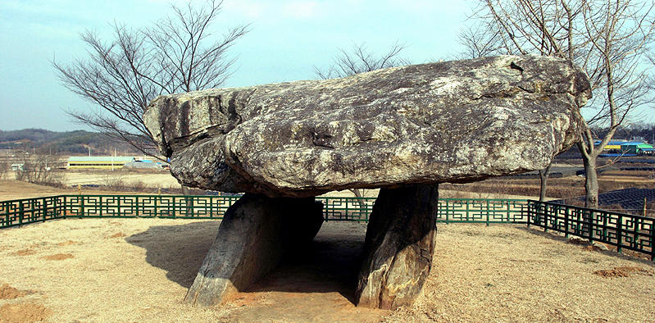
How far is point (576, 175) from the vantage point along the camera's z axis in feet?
98.3

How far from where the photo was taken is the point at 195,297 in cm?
609

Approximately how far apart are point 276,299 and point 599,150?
8453 mm

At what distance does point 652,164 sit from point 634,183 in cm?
1053

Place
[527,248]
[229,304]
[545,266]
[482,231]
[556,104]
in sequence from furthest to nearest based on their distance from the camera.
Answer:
[482,231] → [527,248] → [545,266] → [229,304] → [556,104]

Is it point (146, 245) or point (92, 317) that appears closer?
point (92, 317)

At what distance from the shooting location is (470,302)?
5.90 metres

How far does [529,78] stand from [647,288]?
3.76 metres

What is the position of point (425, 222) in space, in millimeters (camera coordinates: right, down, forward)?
(1391, 863, 6719)

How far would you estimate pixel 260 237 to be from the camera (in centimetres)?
694

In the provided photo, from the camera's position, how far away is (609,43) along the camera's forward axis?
10234mm

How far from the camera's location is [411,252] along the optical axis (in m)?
6.23

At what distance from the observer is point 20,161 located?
4428cm

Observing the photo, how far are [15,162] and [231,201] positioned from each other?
140ft

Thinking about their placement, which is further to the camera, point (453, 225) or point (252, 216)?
point (453, 225)

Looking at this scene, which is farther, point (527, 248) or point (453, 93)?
point (527, 248)

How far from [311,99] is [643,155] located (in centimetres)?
3663

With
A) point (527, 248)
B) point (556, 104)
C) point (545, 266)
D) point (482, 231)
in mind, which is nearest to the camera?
point (556, 104)

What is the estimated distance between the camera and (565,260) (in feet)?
27.2

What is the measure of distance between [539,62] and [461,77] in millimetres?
866

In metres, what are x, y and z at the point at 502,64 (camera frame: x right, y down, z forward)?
(1.99, -1.10, 5.40)

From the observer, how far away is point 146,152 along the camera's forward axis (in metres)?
15.1

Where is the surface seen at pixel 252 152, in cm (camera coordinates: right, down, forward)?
(-76, -10, 481)
